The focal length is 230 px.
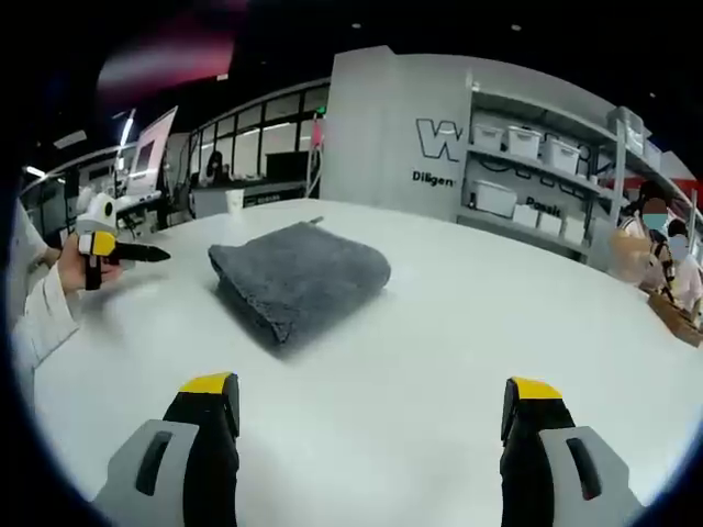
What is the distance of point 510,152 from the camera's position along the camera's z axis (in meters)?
1.412

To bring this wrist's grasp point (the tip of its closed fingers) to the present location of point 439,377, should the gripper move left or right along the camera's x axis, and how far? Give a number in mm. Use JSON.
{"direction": "right", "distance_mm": 57}

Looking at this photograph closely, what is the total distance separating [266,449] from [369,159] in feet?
9.280

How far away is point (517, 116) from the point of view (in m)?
1.582

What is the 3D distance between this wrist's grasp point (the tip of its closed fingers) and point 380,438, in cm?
6.0

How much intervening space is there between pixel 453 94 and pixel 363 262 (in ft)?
8.792

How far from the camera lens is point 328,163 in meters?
2.682

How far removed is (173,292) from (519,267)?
0.701 m

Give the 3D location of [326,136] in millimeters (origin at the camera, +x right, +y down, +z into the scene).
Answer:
(-480, -1723, 2532)

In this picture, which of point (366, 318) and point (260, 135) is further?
point (260, 135)

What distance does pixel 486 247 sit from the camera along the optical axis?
60.4 cm

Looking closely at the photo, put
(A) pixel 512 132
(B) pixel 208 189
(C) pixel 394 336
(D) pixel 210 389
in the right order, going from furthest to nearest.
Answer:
(B) pixel 208 189 → (A) pixel 512 132 → (C) pixel 394 336 → (D) pixel 210 389

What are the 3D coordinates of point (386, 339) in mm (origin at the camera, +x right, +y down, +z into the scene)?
(22, 69, 234)

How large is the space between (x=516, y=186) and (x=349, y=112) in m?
2.090

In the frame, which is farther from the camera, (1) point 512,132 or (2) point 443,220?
(2) point 443,220

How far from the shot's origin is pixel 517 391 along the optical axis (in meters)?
0.076

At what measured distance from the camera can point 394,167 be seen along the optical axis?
8.096 ft

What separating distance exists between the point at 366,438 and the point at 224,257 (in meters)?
0.249

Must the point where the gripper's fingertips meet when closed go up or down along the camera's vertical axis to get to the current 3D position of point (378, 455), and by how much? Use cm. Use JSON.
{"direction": "down", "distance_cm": 6.6}

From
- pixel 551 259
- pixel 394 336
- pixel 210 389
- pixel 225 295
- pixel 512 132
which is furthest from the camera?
pixel 512 132

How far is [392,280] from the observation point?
356 millimetres

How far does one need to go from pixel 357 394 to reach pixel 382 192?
8.847ft

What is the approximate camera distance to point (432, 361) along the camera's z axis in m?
0.207

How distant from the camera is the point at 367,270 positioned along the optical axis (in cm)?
27.4

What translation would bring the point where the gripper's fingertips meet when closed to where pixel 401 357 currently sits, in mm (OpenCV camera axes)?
(24, 25, 83)

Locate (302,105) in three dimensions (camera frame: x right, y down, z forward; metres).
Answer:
(-1.067, -2.872, 3.113)

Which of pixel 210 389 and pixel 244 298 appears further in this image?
pixel 244 298
